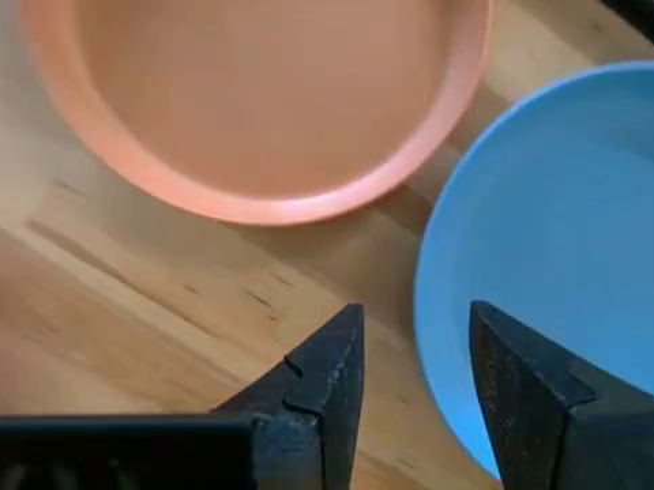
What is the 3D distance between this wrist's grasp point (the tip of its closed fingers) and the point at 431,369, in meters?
0.08

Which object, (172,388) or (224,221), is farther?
(172,388)

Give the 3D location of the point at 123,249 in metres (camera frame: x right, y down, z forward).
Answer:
(-0.090, 0.002, 0.208)

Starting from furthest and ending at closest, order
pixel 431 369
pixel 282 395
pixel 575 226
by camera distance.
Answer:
pixel 575 226, pixel 431 369, pixel 282 395

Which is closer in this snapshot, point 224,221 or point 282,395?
point 282,395

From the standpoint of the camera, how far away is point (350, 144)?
7.99 inches

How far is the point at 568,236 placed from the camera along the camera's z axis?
0.20 meters

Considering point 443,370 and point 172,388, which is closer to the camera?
point 443,370

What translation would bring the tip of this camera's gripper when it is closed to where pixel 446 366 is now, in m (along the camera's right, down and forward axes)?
(0.028, 0.033, 0.076)

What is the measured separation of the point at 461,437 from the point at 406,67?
164mm

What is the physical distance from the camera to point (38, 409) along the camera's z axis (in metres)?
0.21

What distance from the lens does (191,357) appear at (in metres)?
0.21

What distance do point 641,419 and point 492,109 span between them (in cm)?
18.3

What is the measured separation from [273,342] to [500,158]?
5.21 inches

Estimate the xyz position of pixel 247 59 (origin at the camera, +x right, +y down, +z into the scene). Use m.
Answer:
(-0.035, -0.083, 0.201)

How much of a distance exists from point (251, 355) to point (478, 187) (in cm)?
12.9

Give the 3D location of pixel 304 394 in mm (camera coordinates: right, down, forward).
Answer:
(-3, 21, 62)

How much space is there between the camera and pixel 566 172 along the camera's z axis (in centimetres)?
19.3

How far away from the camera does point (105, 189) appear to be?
206mm

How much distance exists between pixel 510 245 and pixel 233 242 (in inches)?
5.06

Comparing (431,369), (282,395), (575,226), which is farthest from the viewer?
(575,226)

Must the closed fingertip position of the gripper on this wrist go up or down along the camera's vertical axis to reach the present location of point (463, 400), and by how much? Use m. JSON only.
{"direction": "down", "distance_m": 0.048}

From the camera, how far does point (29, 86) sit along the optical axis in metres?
0.20

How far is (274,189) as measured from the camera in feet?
0.67

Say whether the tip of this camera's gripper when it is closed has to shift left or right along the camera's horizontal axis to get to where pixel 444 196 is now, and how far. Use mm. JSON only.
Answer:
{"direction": "right", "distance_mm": 25}

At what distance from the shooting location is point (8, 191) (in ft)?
0.68

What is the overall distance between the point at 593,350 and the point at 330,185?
0.16 meters
